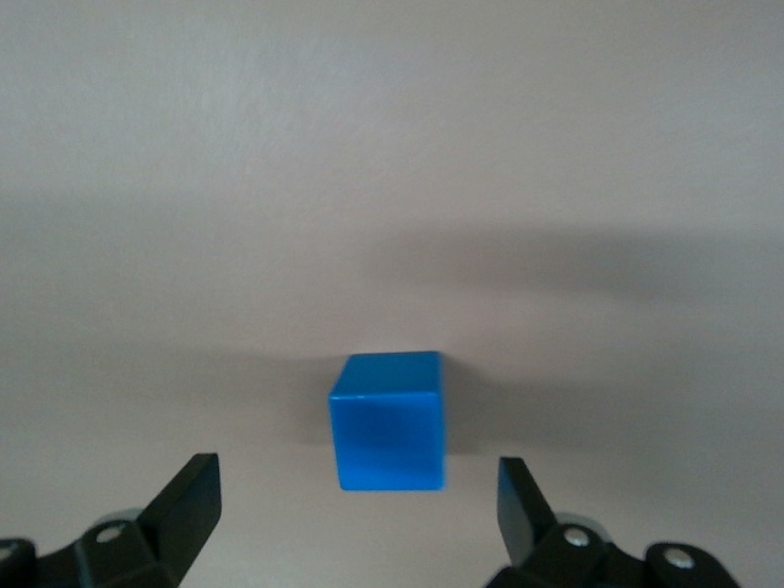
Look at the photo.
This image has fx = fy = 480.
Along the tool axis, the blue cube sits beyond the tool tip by five centimetres.
